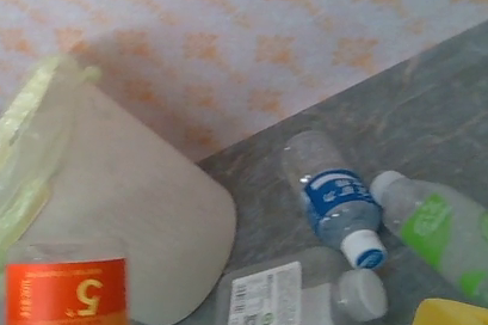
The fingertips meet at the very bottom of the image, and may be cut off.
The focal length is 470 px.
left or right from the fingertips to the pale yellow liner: left
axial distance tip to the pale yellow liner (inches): 12
